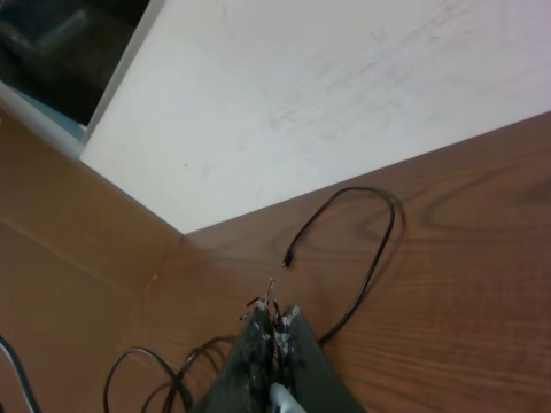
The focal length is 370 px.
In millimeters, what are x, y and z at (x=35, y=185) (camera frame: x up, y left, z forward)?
(52, 589, 893)

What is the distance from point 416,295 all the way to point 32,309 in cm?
85.8

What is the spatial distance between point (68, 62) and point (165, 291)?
0.554 meters

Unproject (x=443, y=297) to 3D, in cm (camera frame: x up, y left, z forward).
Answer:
(-8.0, -14.7, 32.7)

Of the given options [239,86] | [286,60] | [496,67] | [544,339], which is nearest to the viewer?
[544,339]

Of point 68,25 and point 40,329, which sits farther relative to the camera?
point 40,329

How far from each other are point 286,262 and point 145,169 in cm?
46.4

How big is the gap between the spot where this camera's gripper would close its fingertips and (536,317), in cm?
25.4

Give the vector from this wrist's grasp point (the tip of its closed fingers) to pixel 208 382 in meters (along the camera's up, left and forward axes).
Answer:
(-0.210, 0.091, 0.418)

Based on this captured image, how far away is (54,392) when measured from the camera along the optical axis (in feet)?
2.728

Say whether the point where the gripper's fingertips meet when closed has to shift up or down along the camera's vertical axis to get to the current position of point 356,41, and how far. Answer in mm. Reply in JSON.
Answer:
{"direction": "up", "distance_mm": 209}

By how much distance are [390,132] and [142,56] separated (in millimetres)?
378

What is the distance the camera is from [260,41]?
443 millimetres

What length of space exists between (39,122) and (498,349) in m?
1.055

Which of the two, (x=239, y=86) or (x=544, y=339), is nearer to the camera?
(x=544, y=339)

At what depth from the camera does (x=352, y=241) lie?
472mm

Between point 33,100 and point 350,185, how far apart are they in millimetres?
850

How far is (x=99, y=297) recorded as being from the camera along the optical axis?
92.6 cm

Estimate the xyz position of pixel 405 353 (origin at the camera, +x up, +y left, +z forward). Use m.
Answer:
(-0.126, -0.111, 0.319)

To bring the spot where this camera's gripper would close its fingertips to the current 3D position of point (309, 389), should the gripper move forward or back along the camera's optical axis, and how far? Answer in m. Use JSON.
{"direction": "back", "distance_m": 0.037}

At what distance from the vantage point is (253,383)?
0.060 m

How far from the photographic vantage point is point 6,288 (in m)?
0.818

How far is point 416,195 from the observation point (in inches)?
17.23

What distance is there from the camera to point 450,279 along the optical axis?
0.333 meters

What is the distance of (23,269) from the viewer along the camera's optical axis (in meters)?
0.844

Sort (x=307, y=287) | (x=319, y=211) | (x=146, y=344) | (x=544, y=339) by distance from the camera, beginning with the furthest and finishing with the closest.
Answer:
(x=146, y=344)
(x=319, y=211)
(x=307, y=287)
(x=544, y=339)

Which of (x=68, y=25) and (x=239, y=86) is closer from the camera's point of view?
(x=239, y=86)
